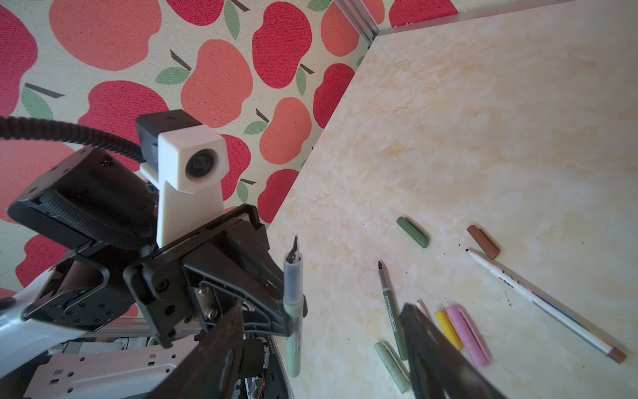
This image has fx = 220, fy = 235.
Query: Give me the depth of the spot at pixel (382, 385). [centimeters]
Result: Roughly 30.1 centimeters
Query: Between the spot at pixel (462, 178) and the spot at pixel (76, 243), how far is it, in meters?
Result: Roughly 0.431 meters
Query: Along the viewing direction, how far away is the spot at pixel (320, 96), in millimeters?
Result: Roughly 665 millimeters
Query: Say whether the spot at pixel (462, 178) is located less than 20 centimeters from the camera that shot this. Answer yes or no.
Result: No
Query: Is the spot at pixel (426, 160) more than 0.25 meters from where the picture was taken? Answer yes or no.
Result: Yes
